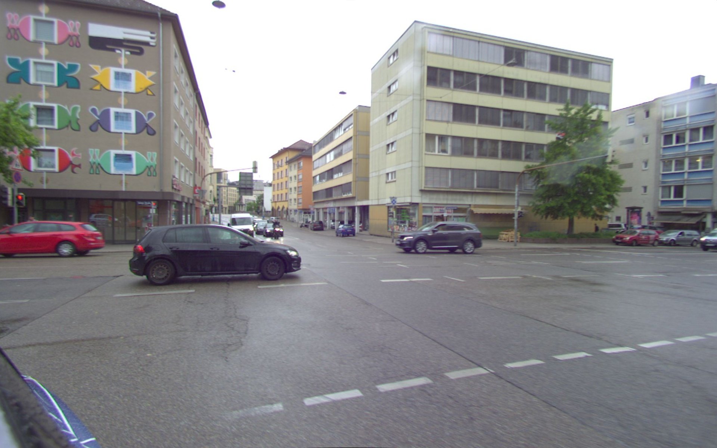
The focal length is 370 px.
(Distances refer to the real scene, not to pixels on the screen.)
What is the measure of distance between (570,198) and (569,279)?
24.3 m

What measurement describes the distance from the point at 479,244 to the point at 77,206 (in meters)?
25.9

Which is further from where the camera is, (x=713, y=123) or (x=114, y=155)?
(x=713, y=123)

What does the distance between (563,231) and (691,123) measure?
16.4 m

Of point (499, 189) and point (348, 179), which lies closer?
point (499, 189)

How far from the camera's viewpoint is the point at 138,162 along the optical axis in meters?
26.4

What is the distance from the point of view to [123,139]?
26.1 m

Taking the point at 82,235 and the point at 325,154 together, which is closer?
the point at 82,235

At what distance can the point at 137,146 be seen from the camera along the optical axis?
2640 centimetres

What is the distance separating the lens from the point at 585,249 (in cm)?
3107

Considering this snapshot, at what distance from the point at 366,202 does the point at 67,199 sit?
32.8 m

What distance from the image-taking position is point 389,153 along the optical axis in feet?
128

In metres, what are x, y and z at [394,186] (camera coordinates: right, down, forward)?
(4.19, -3.57, 37.67)

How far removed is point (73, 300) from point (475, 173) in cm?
3344

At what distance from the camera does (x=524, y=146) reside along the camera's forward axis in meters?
37.3

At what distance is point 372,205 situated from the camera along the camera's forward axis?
43602 mm

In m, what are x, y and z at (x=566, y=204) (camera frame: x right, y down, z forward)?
(18.31, -1.55, 31.93)

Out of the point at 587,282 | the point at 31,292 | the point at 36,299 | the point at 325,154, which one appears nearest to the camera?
the point at 36,299

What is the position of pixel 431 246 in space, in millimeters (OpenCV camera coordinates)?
(4066, 1230, 19383)

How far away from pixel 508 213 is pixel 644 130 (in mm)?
21094

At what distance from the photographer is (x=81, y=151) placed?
83.2ft

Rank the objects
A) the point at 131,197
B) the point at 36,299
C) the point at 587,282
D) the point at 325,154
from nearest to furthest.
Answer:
the point at 36,299 → the point at 587,282 → the point at 131,197 → the point at 325,154

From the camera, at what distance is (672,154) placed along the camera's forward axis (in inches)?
1561
